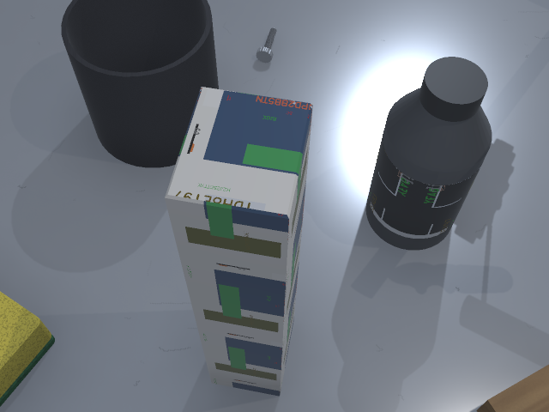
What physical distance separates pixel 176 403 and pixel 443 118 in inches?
8.02

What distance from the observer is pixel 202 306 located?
0.266 m

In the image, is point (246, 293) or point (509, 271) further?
point (509, 271)

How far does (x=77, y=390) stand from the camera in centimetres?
35.7

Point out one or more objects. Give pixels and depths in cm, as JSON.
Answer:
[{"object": "box", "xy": [242, 230], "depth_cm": 20.5}]

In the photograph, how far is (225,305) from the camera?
0.851 ft

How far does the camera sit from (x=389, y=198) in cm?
37.1

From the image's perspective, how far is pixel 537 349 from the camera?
0.371m

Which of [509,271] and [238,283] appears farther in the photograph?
[509,271]

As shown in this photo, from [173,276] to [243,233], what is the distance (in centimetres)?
19.6

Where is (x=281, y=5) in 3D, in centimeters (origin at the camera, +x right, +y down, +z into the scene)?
(0.6, -15.7, 51.5)

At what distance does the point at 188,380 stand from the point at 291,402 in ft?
0.188

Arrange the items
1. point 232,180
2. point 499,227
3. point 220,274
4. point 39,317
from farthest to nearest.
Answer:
point 499,227, point 39,317, point 220,274, point 232,180

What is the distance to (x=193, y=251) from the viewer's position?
8.81 inches

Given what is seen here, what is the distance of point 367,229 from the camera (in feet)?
1.347

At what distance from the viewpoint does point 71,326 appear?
376 mm

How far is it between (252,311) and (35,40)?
33.3cm

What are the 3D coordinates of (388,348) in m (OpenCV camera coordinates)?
(0.064, 0.080, 0.370)
